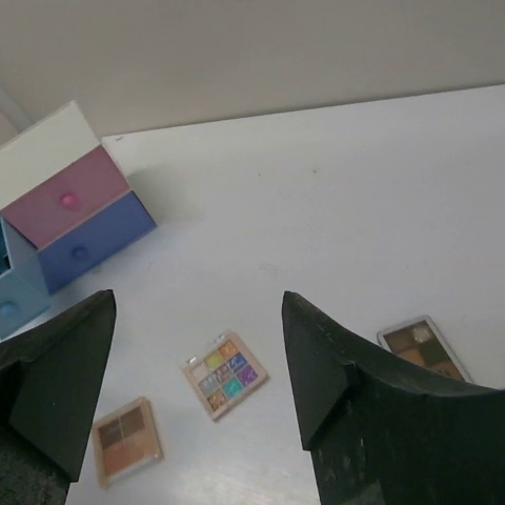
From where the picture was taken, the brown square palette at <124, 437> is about 42.8 cm away.
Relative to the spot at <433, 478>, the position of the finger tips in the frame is higher.
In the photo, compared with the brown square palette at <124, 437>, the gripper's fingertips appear higher.
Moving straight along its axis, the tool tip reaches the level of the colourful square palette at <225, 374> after 9.9 cm.
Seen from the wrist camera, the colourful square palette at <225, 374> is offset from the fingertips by 1.9 cm right.
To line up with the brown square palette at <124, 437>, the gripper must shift left.
